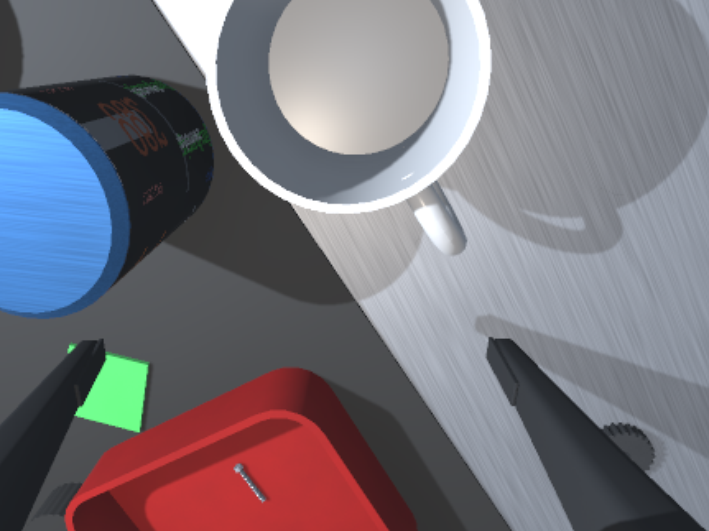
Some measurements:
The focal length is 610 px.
State the lateral offset of the bolt at pixel 247,479 with respect to the gripper tips. In inches, please. Number only. Use signs: + is right. -1.0
State the lateral offset of the tile at pixel 117,393 with respect to the gripper tips. In inches, please. Number only. Positive means right. -3.9
State the lateral offset of the can at pixel 58,188 with respect to the gripper tips. In inches, please. Number only. Count right as positive. -2.8
